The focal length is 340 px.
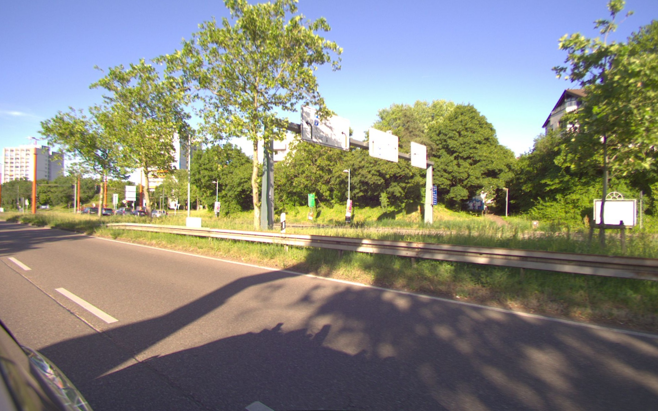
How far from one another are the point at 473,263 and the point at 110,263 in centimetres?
923

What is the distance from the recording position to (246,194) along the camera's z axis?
61.1 meters

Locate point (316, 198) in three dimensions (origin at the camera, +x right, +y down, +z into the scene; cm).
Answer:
(-103, -74, 4709)

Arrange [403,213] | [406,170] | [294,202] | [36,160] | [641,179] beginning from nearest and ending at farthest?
[641,179]
[406,170]
[403,213]
[294,202]
[36,160]

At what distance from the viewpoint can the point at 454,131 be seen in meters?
38.8

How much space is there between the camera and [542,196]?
35.5 m

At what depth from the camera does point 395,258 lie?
8.04 meters

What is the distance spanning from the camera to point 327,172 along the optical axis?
44.0 meters

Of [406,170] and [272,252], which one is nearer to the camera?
[272,252]

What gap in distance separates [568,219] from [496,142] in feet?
49.7

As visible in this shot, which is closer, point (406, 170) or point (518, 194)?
point (406, 170)

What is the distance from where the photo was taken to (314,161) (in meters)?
46.7

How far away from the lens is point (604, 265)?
16.6 feet

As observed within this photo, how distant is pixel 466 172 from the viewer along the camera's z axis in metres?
37.3

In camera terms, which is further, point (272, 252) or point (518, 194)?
point (518, 194)

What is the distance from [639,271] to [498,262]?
1.84 meters

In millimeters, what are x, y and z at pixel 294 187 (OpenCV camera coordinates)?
(-4477, -2527, 52486)

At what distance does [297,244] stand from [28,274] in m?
6.26

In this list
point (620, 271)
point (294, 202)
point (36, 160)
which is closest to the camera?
point (620, 271)

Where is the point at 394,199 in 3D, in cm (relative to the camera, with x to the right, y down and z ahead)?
(869, -56, 4231)

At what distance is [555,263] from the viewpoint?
5505 mm

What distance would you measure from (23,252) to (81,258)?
307 cm

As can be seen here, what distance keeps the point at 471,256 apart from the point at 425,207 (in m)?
35.8
